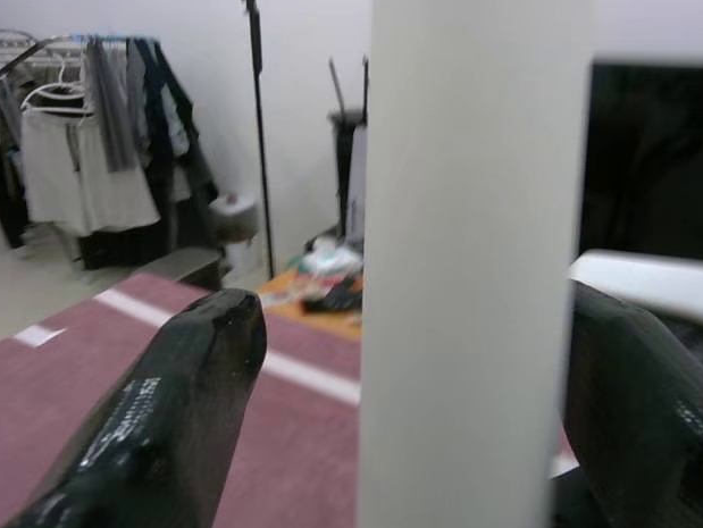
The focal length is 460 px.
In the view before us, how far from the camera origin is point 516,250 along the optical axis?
6.5 cm

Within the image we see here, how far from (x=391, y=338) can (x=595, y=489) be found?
39 mm

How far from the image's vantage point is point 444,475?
0.234 ft

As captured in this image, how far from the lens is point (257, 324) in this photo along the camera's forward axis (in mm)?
90

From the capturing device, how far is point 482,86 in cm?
6.4

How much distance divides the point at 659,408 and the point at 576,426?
0.015 m

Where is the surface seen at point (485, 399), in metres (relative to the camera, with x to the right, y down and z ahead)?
(0.020, 0.020, 0.069)

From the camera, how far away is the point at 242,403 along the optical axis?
8.2 centimetres

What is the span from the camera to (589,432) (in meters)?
0.070

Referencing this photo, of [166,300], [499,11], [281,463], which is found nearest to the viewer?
[499,11]

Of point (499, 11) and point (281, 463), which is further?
point (281, 463)

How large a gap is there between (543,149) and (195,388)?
0.191 ft

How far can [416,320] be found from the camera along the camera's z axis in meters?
0.072

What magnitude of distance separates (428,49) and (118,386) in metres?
0.063

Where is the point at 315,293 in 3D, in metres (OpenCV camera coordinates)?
(-0.080, 0.065, 1.021)

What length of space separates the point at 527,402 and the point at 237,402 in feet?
0.155

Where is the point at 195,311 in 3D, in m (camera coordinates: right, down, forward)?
(-0.027, 0.008, 0.081)

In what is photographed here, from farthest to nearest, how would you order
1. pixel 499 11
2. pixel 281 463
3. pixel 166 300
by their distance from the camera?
pixel 166 300
pixel 281 463
pixel 499 11

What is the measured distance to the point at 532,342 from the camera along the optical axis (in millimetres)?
69

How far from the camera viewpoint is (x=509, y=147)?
0.064 meters

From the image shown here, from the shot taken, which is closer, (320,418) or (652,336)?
(652,336)

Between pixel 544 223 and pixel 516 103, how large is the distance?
1.7cm

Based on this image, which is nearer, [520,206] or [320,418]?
[520,206]
